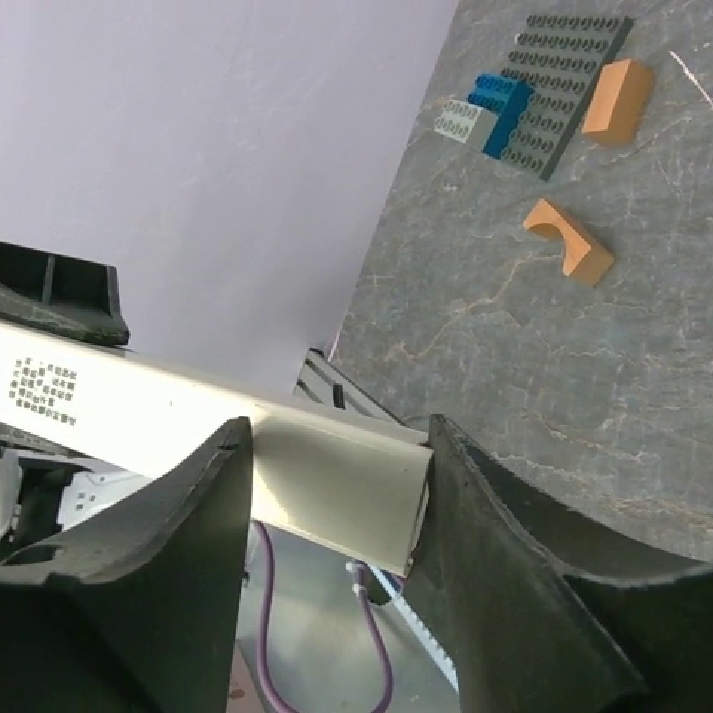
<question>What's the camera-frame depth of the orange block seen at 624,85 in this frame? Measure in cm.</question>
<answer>43.3 cm</answer>
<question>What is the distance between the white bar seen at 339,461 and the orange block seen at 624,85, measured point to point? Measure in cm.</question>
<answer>40.8 cm</answer>
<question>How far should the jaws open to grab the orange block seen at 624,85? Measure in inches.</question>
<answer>1.3 in</answer>
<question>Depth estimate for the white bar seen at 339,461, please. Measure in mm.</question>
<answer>136 mm</answer>
